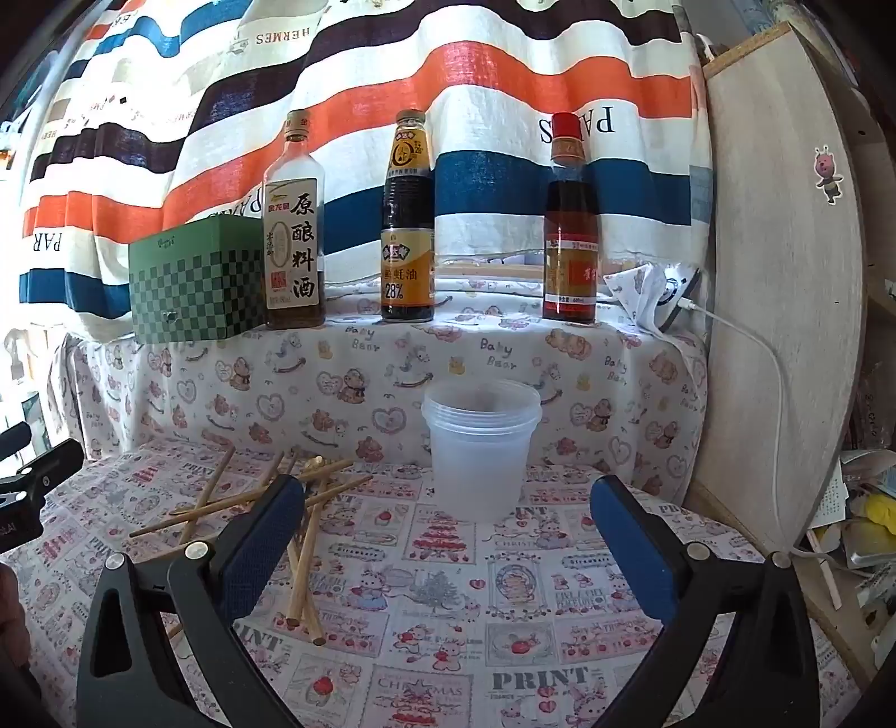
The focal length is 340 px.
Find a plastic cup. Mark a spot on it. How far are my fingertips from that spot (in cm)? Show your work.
Where the fingertips would meet: at (450, 472), depth ≈ 12.9 cm
Plastic cup: at (483, 425), depth ≈ 24.2 cm
Ahead = object depth - fingertip depth = 24.2 - 12.9 = 11.3 cm
Right of the fingertips ≈ 2.4 cm
Down from the fingertips ≈ -0.2 cm
Total distance = √(ahead² + right² + down²) = √(11.3² + 2.4² + (-0.2)²) = 11.6 cm
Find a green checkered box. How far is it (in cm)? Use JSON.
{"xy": [194, 276], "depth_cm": 28.3}
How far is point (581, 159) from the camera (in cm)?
31.1
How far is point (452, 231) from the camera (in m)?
0.31
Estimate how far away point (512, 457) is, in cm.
25.9
